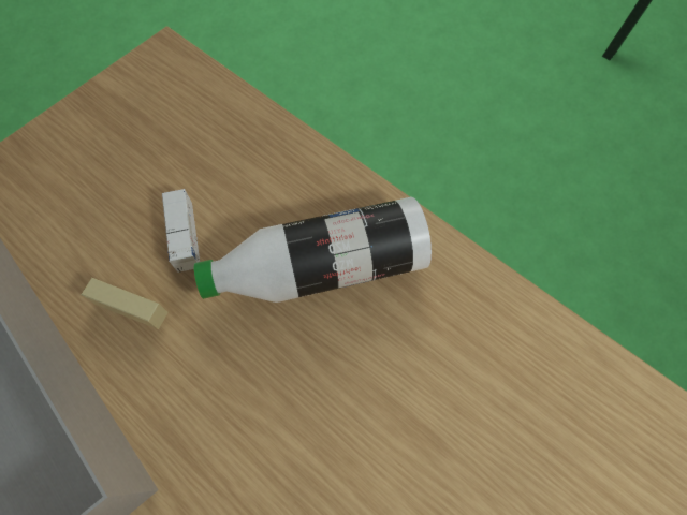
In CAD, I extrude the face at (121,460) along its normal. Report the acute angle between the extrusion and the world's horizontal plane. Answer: about 0°
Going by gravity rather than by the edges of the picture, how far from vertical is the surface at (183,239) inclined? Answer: about 90°
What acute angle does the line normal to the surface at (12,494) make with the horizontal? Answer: about 90°
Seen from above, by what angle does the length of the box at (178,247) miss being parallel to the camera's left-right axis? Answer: about 76°
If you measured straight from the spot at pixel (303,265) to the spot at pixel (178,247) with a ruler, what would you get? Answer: about 115 mm
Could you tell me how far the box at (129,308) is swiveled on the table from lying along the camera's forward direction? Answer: about 72°
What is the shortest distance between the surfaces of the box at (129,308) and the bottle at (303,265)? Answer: about 35 mm
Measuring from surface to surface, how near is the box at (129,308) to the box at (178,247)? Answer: about 35 mm
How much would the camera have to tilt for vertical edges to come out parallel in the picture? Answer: about 66°
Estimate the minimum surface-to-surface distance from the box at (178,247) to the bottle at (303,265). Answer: about 12 mm
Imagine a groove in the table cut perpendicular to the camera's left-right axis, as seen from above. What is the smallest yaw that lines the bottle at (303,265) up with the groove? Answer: about 73°
